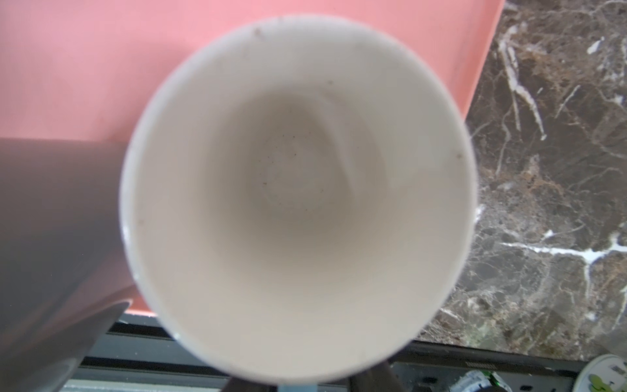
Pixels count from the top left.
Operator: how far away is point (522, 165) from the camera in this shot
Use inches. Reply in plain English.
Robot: The camera is separated from point (522, 165) by 7.0 inches.
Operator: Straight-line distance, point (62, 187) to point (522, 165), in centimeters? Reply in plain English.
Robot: Measured in 3D, the distance from point (62, 187) to point (522, 165) is 27.3 centimeters.
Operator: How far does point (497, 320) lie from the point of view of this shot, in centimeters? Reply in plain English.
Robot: Point (497, 320) appears at a camera distance of 21.0 centimeters.
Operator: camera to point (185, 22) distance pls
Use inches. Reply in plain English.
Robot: The camera sees point (185, 22) at a depth of 5.0 inches.
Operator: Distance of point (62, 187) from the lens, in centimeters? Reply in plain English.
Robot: From where the picture was taken, point (62, 187) is about 6.9 centimeters away.
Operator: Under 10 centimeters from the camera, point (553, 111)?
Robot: no
